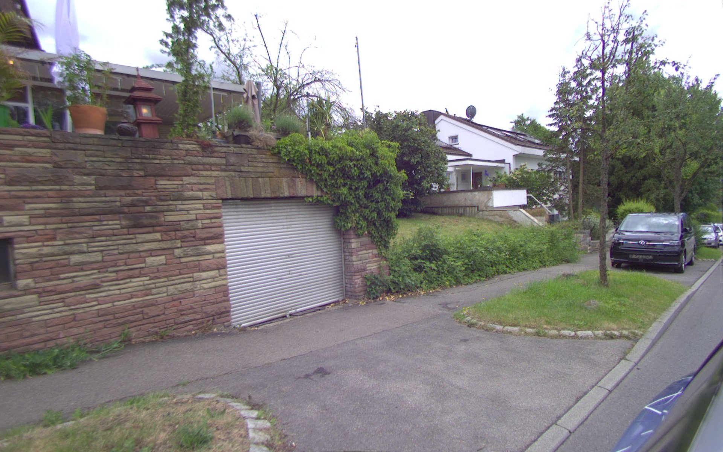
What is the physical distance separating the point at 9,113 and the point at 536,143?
92.9 feet

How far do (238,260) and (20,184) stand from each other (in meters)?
2.74

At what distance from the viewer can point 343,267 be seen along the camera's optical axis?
7.44 m

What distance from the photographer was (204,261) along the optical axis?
5.27 m

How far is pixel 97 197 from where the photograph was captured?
4470 millimetres

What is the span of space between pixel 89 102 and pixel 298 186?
3.05 m

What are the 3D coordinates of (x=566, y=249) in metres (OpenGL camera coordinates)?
(7.81, -1.00, -13.92)

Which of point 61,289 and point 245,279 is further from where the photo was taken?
point 245,279

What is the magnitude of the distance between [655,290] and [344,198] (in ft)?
20.2

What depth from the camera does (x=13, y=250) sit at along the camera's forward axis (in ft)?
13.3

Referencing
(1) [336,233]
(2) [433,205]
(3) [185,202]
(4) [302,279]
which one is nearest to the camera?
(3) [185,202]

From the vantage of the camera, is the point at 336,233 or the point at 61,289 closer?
the point at 61,289

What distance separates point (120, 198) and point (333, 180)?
3385 mm

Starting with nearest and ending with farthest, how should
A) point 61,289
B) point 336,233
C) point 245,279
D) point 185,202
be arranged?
point 61,289 → point 185,202 → point 245,279 → point 336,233

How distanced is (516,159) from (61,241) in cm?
2508

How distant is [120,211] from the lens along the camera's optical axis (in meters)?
4.62

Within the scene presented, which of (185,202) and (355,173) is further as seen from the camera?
(355,173)

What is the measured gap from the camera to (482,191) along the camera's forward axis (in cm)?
1805

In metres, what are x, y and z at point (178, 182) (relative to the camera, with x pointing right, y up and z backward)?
(-2.44, 0.51, -5.11)

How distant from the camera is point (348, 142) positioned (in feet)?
23.7

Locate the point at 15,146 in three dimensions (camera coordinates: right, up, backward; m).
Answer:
(-3.66, 0.77, -4.01)

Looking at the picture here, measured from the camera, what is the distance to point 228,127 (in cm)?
618

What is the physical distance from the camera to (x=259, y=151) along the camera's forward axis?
5.97 meters
